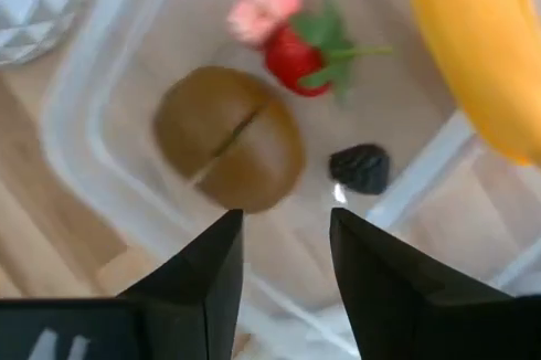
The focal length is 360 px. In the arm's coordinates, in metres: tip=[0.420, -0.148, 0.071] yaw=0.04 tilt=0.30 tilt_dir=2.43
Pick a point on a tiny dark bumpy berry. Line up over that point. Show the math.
Tiny dark bumpy berry: pixel (359, 165)
Where the gripper would land: (310, 177)
Error right in the image ≈ 0.022 m
Error up in the image ≈ 0.010 m
Image right, in the arm's axes = (cos(yaw), sin(yaw)) = (cos(0.04), sin(0.04)) = (0.999, 0.040)
Image up, in the arm's axes = (-sin(yaw), cos(yaw)) = (-0.040, 0.999)
Move = error right × image right + error up × image up = 0.022 × (0.999, 0.040) + 0.010 × (-0.040, 0.999) = (0.022, 0.011) m
New position = tip + move = (0.420, -0.148) + (0.022, 0.011) = (0.442, -0.137) m
Length of the move = √(0.022² + 0.011²) = 0.025 m
Already lined up (within 0.02 m)? 0.025 ≥ 0.02, so no
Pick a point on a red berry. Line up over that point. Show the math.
Red berry: pixel (293, 57)
Where the gripper would land: (310, 177)
Error right in the image ≈ -0.005 m
Error up in the image ≈ 0.053 m
Image right, in the arm's axes = (cos(yaw), sin(yaw)) = (cos(0.04), sin(0.04)) = (0.999, 0.040)
Image up, in the arm's axes = (-sin(yaw), cos(yaw)) = (-0.040, 0.999)
Move = error right × image right + error up × image up = -0.005 × (0.999, 0.040) + 0.053 × (-0.040, 0.999) = (-0.007, 0.053) m
New position = tip + move = (0.420, -0.148) + (-0.007, 0.053) = (0.413, -0.095) m
Length of the move = √((-0.007)² + 0.053²) = 0.053 m
Already lined up (within 0.02 m)? 0.053 ≥ 0.02, so no
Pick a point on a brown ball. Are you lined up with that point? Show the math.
Brown ball: pixel (226, 133)
Where the gripper would land: (310, 177)
Error right in the image ≈ -0.028 m
Error up in the image ≈ 0.025 m
Image right, in the arm's axes = (cos(yaw), sin(yaw)) = (cos(0.04), sin(0.04)) = (0.999, 0.040)
Image up, in the arm's axes = (-sin(yaw), cos(yaw)) = (-0.040, 0.999)
Move = error right × image right + error up × image up = -0.028 × (0.999, 0.040) + 0.025 × (-0.040, 0.999) = (-0.029, 0.024) m
New position = tip + move = (0.420, -0.148) + (-0.029, 0.024) = (0.391, -0.124) m
Length of the move = √((-0.029)² + 0.024²) = 0.038 m
Lined up (within 0.02 m)? 0.038 ≥ 0.02, so no
